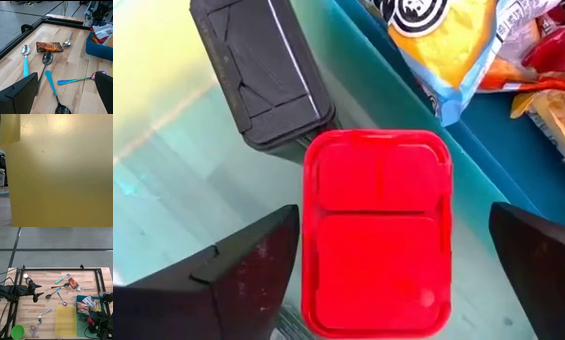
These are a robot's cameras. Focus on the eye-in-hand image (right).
Prompt: How far apart are the fingertips and the pale green bin at (158, 189), in centimetres?
Response: About 15.6 cm

Prompt: Give me the side offset to the black box at (262, 76), measured from the fingertips. Measure in centimetres.
Response: Left: 4.7 cm

Prompt: The black box at (262, 76): how far above or below the gripper axis, as the wrist camera sees it, in centimetres?
Response: Up: 4.8 cm

Prompt: Estimate how much forward motion is left before the fingertips draw level with the black box at (262, 76). Measure in centimetres.
Response: About 0.9 cm

Prompt: By how much, and which way, is the red-lidded food tub at (376, 231) off to the side of the gripper, in centimetres?
Response: Left: 0.9 cm

